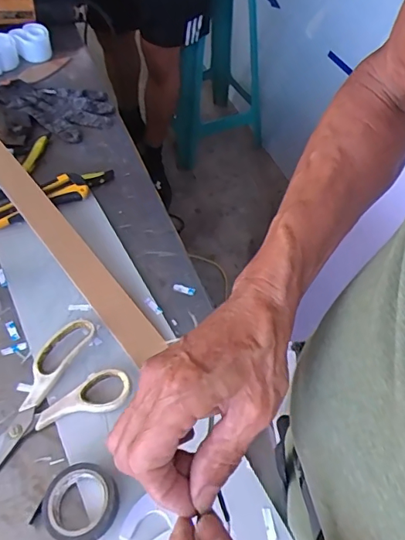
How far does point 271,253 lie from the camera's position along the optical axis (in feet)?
1.056

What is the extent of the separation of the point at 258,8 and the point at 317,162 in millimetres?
1617

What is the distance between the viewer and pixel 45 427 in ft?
1.549

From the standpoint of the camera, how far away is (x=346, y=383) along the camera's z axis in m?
0.276

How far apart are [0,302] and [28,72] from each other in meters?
0.468

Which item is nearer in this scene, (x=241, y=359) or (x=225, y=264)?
(x=241, y=359)

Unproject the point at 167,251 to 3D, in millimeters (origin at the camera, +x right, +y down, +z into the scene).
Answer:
(-44, -24, 617)

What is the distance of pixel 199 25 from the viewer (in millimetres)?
1321

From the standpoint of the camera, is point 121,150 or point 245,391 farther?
point 121,150

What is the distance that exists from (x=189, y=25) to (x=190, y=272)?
0.981 m

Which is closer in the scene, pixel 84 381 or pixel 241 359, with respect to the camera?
pixel 241 359

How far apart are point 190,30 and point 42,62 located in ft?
1.926

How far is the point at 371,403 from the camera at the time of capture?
25.9 cm

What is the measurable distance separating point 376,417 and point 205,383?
9.1cm

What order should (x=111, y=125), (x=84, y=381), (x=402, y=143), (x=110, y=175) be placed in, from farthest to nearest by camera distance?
(x=111, y=125) → (x=110, y=175) → (x=84, y=381) → (x=402, y=143)

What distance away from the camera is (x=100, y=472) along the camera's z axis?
43.4 cm

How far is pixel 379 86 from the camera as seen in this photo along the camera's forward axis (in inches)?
14.24

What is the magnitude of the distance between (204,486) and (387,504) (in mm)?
97

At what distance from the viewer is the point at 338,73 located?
2.107 metres

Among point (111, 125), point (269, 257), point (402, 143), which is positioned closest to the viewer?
point (269, 257)

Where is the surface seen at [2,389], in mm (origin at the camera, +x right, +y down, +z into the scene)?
(-194, 115, 496)

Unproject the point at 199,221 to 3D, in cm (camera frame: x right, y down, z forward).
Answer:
(-0.8, -16.9, 166.2)

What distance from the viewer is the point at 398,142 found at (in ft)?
1.210
